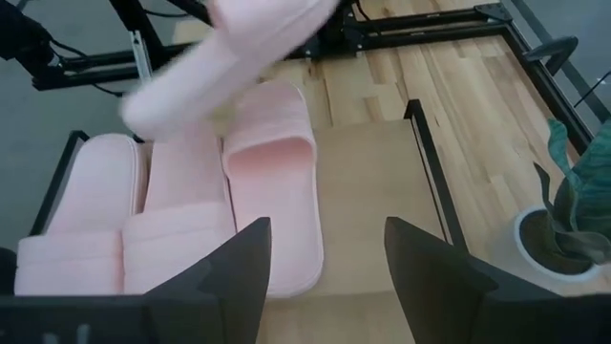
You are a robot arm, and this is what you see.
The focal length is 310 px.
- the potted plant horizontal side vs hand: right
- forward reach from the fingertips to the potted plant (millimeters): 171
